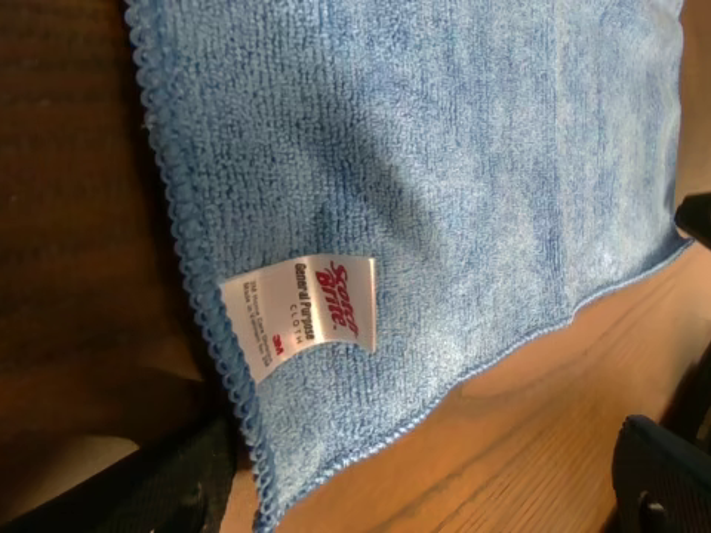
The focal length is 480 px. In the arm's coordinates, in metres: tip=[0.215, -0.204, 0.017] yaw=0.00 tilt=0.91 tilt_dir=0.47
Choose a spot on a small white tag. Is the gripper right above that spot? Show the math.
Small white tag: at (301, 302)
Where the gripper would land: (330, 404)
Gap right in the picture ≈ -0.008 m
Gap up in the picture ≈ 0.025 m
Picture right, in the arm's axes = (cos(yaw), sin(yaw)) = (cos(0.00), sin(0.00)) = (1.000, 0.000)
Picture up, in the arm's axes = (-sin(yaw), cos(yaw)) = (0.000, 1.000)
Move = gap right × picture right + gap up × picture up = -0.008 × (1.000, 0.000) + 0.025 × (0.000, 1.000) = (-0.008, 0.025) m
Goal = tip + move = (0.215, -0.204) + (-0.008, 0.025) = (0.207, -0.179) m
Length of the move = √((-0.008)² + 0.025²) = 0.026 m
Lined up (within 0.02 m)? 0.026 ≥ 0.02, so no
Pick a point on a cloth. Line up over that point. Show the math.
Cloth: at (436, 135)
Where the gripper would land: (330, 404)
Gap right in the picture ≈ 0.037 m
Gap up in the picture ≈ 0.067 m
Picture right, in the arm's axes = (cos(yaw), sin(yaw)) = (cos(0.00), sin(0.00)) = (1.000, 0.000)
Picture up, in the arm's axes = (-sin(yaw), cos(yaw)) = (0.000, 1.000)
Move = gap right × picture right + gap up × picture up = 0.037 × (1.000, 0.000) + 0.067 × (0.000, 1.000) = (0.037, 0.067) m
Goal = tip + move = (0.215, -0.204) + (0.037, 0.067) = (0.252, -0.137) m
Length of the move = √(0.037² + 0.067²) = 0.077 m
Lined up already (within 0.02 m)? 0.077 ≥ 0.02, so no
